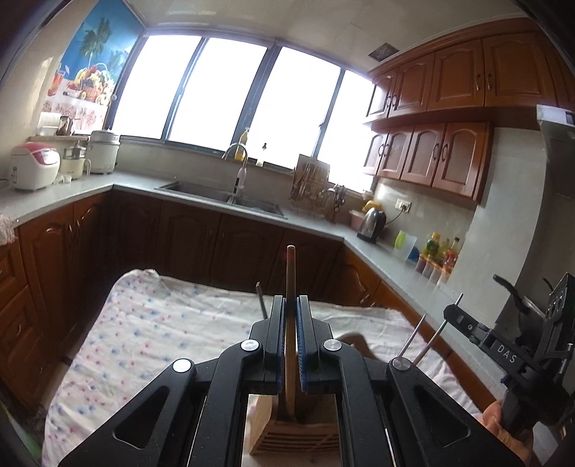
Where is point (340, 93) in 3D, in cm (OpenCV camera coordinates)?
(42.4, -130.3, 155.0)

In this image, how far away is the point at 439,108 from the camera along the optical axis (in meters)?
0.883

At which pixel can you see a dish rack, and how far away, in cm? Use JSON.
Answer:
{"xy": [309, 180], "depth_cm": 155.4}

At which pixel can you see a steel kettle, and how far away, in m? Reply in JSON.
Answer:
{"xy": [372, 223], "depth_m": 1.506}

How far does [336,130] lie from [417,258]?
1.205 meters

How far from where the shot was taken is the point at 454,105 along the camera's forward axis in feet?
2.534

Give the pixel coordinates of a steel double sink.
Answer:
(222, 198)

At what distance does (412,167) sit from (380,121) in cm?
51.0

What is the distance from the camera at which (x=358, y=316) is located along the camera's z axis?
0.598 m

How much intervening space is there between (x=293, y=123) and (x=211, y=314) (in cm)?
151.9

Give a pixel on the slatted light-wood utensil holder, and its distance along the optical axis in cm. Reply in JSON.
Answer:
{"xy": [295, 437], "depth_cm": 16.2}

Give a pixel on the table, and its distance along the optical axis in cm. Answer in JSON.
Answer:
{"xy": [154, 323], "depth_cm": 34.8}

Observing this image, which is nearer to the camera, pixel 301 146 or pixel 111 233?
pixel 111 233

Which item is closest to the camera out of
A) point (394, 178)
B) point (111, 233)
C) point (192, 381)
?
point (192, 381)

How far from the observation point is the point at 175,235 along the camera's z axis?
1184 millimetres

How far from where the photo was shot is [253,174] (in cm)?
154.4

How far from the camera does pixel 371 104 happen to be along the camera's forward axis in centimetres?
158.0

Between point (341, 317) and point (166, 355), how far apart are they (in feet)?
1.447

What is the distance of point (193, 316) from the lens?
41.0 centimetres

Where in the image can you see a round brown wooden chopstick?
[289, 323]

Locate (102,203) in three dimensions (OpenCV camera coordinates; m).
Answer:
(-1.125, -0.257, 0.970)

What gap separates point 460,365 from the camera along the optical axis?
37.2 centimetres

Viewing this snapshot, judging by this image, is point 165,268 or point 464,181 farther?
point 165,268
